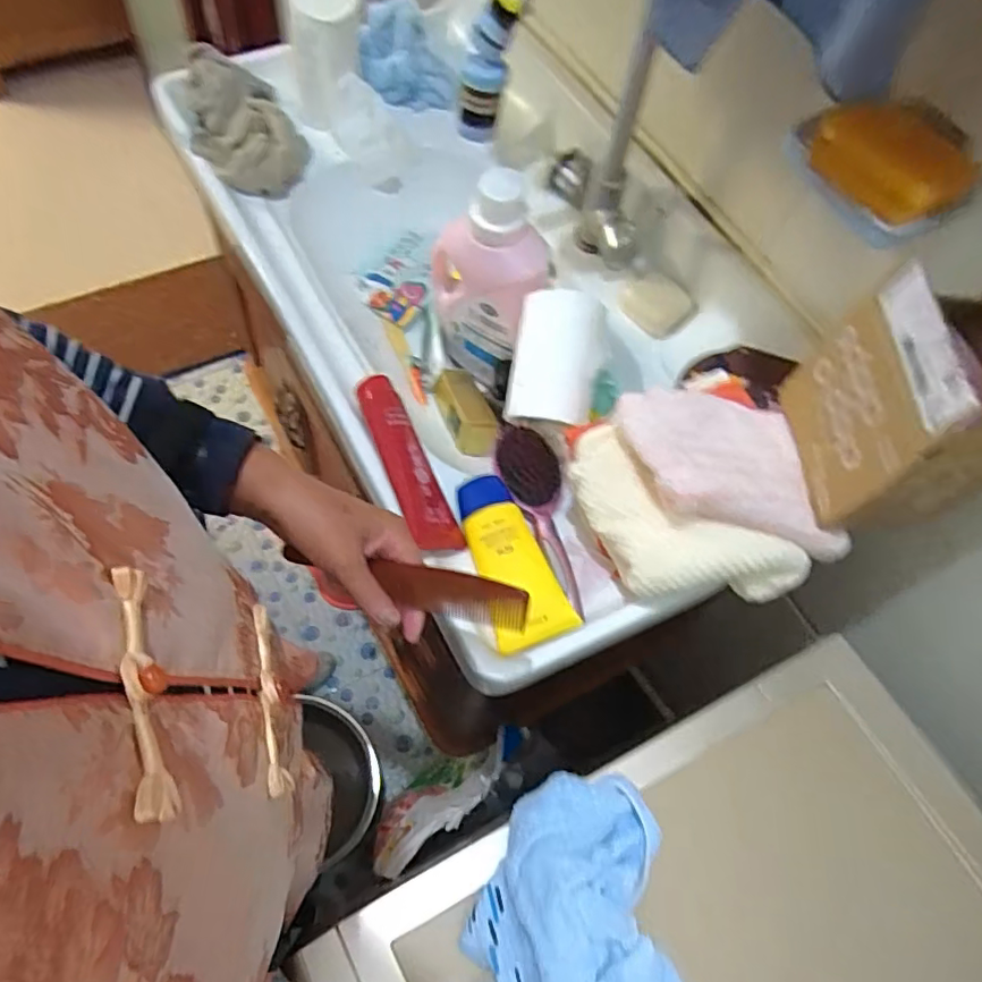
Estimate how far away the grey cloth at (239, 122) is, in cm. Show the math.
Edge pixels: (189, 53), (301, 180)
Real size: about 21.6 cm
Apparent size = sqrt((301 - 189)^2 + (180 - 53)^2) = 169 px
Focal length: about 650 px
Distance from the camera = focal length * real size / apparent size = 650 * 21.6 / 169 = 83.1 cm
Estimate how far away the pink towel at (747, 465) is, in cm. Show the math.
Edge pixels: (618, 402), (847, 553)
Real size: about 23.9 cm
Apparent size = sqrt((847 - 618)^2 + (553 - 402)^2) = 274 px
Distance from the camera = focal length * real size / apparent size = 650 * 23.9 / 274 = 56.7 cm
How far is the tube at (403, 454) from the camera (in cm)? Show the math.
Edge pixels: (365, 378), (446, 553)
Real size: about 19.0 cm
Apparent size = sqrt((446 - 365)^2 + (553 - 378)^2) = 193 px
Distance from the camera = focal length * real size / apparent size = 650 * 19.0 / 193 = 64.0 cm
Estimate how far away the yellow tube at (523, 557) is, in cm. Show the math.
Edge pixels: (462, 484), (543, 645)
Real size: about 16.9 cm
Apparent size = sqrt((543 - 462)^2 + (645 - 484)^2) = 180 px
Distance from the camera = focal length * real size / apparent size = 650 * 16.9 / 180 = 61.0 cm
